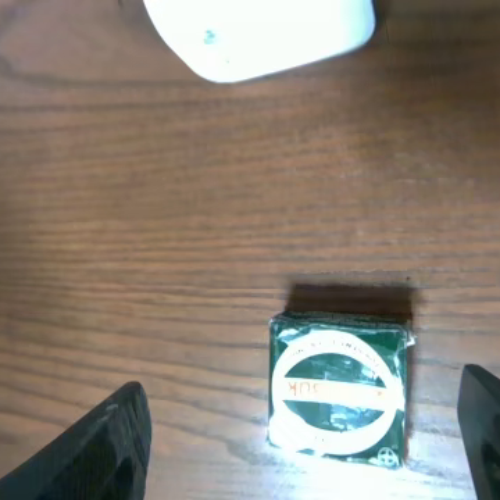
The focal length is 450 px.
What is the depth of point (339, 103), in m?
0.216
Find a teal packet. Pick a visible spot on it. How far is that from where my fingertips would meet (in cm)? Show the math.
Where the fingertips would meet: at (290, 413), depth: about 9.5 cm
Teal packet: at (338, 386), depth: about 19.6 cm
Forward = object depth - fingertip depth = 19.6 - 9.5 = 10.1 cm
Right of the fingertips: about 2.0 cm
Down from the fingertips: about 2.6 cm
Distance = sqrt(forward^2 + right^2 + down^2) = sqrt(10.1^2 + 2.0^2 + 2.6^2) = 10.6 cm
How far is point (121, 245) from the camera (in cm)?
25.2
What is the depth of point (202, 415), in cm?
24.2
